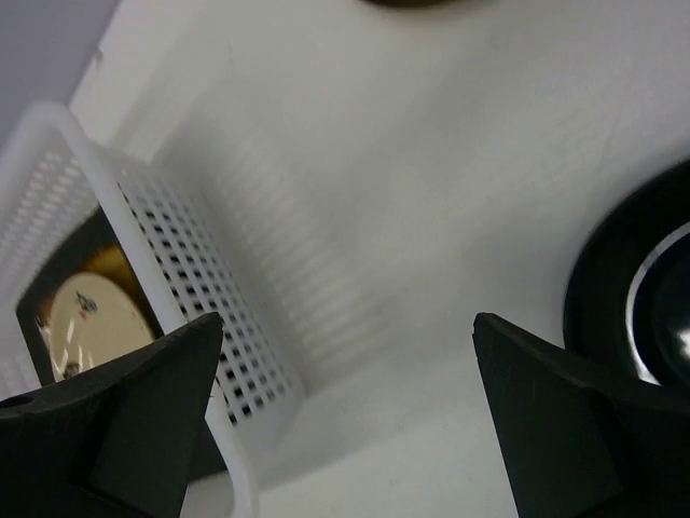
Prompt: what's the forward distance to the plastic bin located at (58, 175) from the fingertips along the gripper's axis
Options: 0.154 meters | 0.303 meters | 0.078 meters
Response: 0.154 meters

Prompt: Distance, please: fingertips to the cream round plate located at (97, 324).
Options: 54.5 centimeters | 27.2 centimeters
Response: 27.2 centimeters

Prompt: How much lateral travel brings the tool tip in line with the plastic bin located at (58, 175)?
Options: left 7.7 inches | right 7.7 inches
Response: left 7.7 inches

